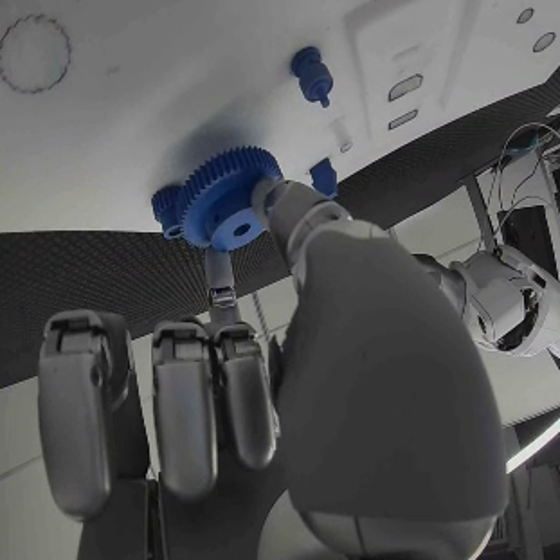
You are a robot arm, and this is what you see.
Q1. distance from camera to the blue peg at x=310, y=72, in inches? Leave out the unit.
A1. 3.7

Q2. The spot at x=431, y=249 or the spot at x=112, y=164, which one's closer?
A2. spot at x=112, y=164

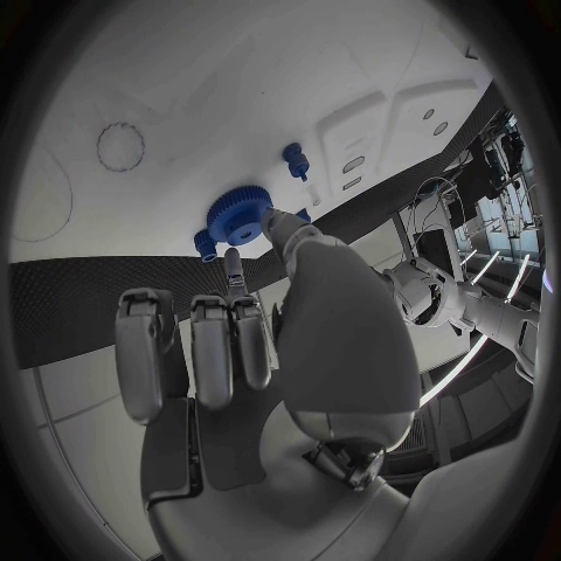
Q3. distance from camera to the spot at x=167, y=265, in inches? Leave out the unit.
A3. 6.8

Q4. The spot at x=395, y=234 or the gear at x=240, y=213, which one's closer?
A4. gear at x=240, y=213

